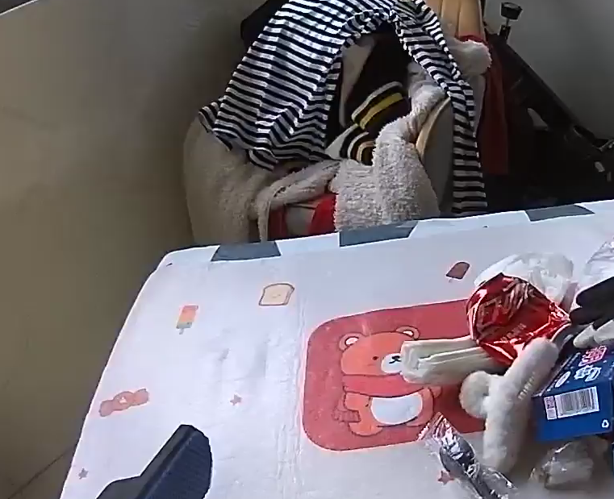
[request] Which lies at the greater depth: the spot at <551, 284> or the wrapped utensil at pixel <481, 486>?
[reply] Probably the spot at <551, 284>.
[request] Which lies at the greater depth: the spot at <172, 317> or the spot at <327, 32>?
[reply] Probably the spot at <327, 32>.
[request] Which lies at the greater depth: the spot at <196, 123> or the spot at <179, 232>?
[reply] Probably the spot at <179, 232>.
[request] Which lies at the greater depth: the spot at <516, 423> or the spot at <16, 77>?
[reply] Probably the spot at <16, 77>.
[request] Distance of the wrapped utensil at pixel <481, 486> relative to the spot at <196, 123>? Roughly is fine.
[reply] The distance is about 36 inches.
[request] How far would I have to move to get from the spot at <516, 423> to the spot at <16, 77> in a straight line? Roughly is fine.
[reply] ~41 inches
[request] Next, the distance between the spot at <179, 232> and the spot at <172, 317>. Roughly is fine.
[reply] I'd say 24 inches.
